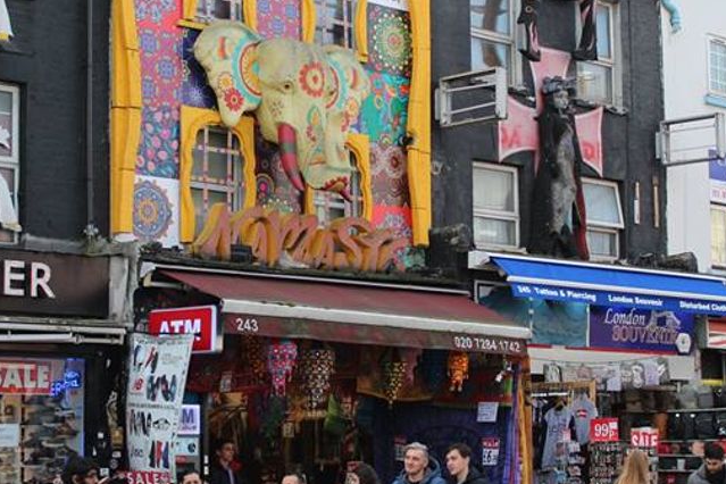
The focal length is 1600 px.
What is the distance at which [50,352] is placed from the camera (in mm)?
15684

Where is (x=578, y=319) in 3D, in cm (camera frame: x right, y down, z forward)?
(283, 102, 2101)

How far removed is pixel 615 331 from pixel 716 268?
2.91 metres

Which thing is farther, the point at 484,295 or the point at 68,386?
the point at 484,295

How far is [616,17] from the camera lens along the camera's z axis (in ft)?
74.1

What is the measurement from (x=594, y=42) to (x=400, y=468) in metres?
6.66

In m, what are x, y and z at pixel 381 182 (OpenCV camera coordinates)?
(0.22, -0.71, 19.00)

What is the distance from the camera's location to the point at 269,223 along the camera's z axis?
17158 millimetres

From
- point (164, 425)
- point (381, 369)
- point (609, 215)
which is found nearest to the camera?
point (164, 425)

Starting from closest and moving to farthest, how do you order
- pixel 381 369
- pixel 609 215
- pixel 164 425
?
pixel 164 425, pixel 381 369, pixel 609 215

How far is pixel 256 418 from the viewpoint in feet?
59.1

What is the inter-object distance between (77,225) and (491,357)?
5.06m

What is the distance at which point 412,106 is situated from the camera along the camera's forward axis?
63.3 feet

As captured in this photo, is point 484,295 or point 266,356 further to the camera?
point 484,295

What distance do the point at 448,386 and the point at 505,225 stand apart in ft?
10.6

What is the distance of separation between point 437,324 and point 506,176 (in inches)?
175

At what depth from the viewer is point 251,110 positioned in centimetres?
1764

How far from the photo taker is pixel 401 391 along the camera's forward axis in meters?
17.9

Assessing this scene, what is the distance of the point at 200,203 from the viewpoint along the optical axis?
17.4 m

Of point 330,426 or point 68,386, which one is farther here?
point 330,426

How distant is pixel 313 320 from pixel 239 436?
2922mm

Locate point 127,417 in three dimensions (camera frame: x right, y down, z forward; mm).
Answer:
(-2307, 1721, 15679)

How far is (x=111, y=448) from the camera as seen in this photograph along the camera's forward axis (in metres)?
15.9
